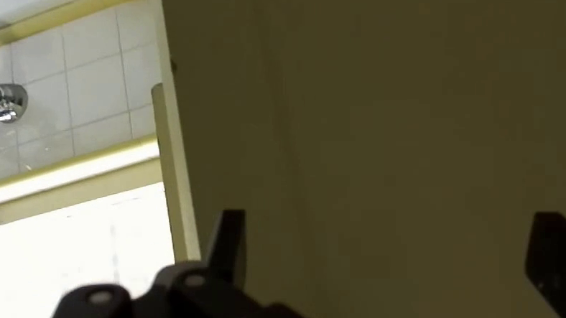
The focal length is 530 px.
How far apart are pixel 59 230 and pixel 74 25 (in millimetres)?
361

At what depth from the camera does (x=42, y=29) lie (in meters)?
0.935

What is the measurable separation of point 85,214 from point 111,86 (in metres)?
0.232

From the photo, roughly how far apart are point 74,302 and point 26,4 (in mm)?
947

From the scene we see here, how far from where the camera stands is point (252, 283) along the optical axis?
0.178m

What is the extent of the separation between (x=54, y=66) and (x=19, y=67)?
0.075m

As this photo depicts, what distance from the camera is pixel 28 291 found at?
0.923 metres

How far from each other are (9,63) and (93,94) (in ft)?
0.624

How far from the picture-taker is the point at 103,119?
0.866 m

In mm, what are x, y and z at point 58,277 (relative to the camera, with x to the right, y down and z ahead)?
(-390, 207, 913)

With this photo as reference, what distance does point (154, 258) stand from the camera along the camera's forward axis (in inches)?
34.54

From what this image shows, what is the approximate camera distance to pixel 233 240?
0.442 ft

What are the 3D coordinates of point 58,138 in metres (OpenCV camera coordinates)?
(-0.375, -0.034, 0.883)

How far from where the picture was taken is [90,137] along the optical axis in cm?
86.6

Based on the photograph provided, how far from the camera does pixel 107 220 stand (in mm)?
913

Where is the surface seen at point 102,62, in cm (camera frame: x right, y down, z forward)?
(-30.3, -16.3, 89.1)

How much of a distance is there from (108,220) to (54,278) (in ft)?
0.458

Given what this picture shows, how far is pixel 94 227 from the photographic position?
0.917 meters
